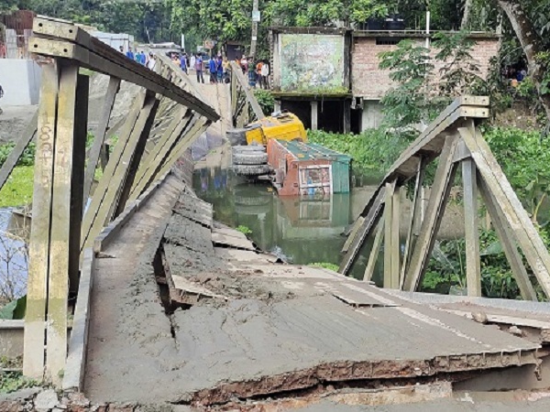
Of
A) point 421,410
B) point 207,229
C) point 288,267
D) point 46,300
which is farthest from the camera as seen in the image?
point 207,229

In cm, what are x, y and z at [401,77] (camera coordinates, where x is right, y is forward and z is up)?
(193, 973, 196)

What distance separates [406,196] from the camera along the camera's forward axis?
36.2ft

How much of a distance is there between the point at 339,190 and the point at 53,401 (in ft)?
49.7

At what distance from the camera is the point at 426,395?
243 centimetres

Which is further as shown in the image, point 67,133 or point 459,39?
point 459,39

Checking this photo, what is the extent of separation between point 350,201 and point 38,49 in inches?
562

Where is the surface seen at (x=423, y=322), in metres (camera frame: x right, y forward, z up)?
(0.72, 3.11, -0.57)

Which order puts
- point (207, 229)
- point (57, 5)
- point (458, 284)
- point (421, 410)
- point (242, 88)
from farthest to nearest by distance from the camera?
point (57, 5), point (242, 88), point (458, 284), point (207, 229), point (421, 410)

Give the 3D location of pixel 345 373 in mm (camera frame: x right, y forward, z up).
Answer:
(269, 2445, -643)

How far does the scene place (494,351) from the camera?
2557 millimetres

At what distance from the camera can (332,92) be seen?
2307cm

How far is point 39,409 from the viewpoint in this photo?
2233mm

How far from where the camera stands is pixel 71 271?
404 cm

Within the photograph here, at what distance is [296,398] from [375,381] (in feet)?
1.08

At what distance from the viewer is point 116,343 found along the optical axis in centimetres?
294

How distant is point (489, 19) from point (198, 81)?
2344 cm

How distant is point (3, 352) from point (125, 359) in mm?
1143

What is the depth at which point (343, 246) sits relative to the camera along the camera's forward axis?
12769mm

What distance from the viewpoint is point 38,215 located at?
2914 mm

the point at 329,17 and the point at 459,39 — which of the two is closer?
the point at 459,39

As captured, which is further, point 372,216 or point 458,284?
point 458,284

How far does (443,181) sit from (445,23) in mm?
23674
